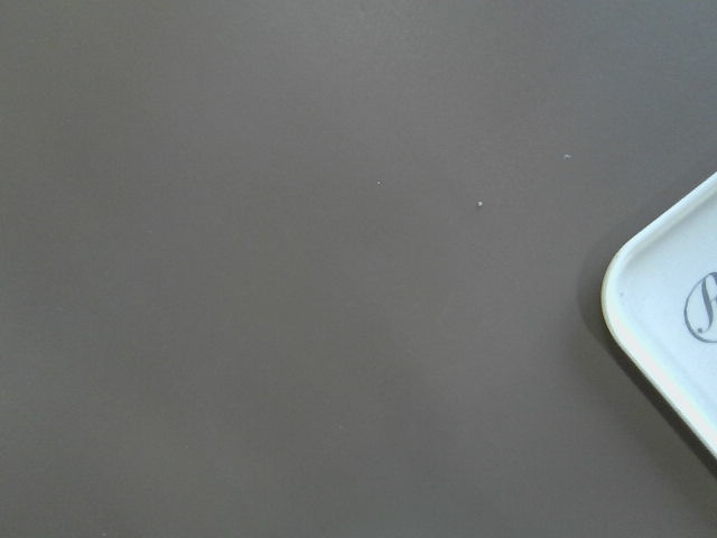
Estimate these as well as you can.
[request] how far away is pixel (x=602, y=416) from the camera in this shot
[inches] Leave out the unit.
[reply] 10
[request] Work out how far pixel (x=131, y=473) is from the camera's viewpoint. [inches] Leave out the unit.
[reply] 11
[request] How far is pixel (x=309, y=485) from me, looking through this camera? [inches] Leave out the unit.
[reply] 11
[request] Which is farther out, pixel (x=564, y=373) or pixel (x=18, y=126)?
[reply] pixel (x=18, y=126)
[request] Pixel (x=434, y=46) and pixel (x=309, y=485): distance? [inches] Leave out the unit.
[reply] 9
[request] Find the depth of pixel (x=100, y=421). [inches] Leave out the unit.
[reply] 12
[request] Estimate the real-world distance between pixel (x=602, y=416) and pixel (x=100, y=421). [inches] Leave out the unit.
[reply] 11
